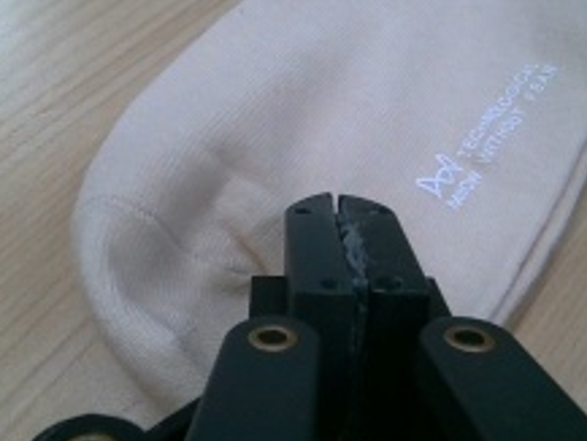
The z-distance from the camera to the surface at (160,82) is 0.122 metres.
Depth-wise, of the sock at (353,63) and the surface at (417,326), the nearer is the surface at (417,326).
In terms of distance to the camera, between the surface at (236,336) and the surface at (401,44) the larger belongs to the surface at (401,44).
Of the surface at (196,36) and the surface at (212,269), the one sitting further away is the surface at (196,36).
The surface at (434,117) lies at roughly 0.129 metres from the camera.
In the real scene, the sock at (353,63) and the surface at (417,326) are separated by 0.080 metres, point to point.
